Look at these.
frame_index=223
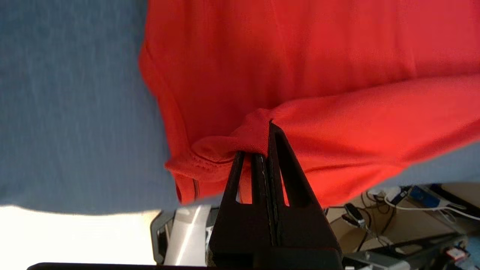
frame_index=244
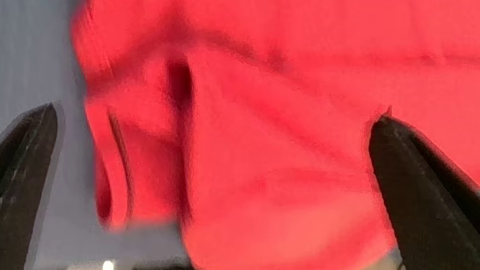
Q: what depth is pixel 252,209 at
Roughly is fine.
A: 27cm.
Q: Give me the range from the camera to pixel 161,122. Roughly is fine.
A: 22cm.
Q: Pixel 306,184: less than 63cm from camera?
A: Yes.
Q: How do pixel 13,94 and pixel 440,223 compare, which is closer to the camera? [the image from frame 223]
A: Pixel 13,94.
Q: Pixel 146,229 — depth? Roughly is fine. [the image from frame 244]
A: 27cm.
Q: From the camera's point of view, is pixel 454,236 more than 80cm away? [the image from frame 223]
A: No.
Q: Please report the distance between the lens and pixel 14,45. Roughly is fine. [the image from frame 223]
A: 13cm.
